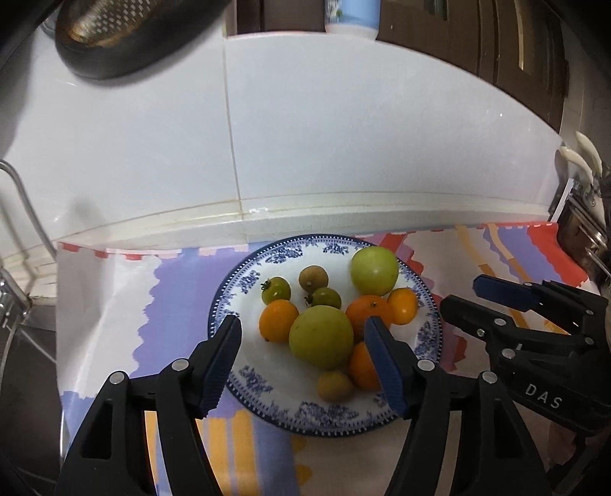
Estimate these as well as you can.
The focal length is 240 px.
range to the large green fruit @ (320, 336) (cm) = 15.5
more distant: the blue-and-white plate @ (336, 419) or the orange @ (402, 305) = orange
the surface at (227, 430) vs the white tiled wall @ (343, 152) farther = white tiled wall @ (343, 152)
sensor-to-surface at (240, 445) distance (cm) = 12.9
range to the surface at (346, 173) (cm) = 25.3
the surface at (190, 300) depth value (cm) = 22.7
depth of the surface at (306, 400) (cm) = 15.2
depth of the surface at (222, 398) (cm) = 15.6
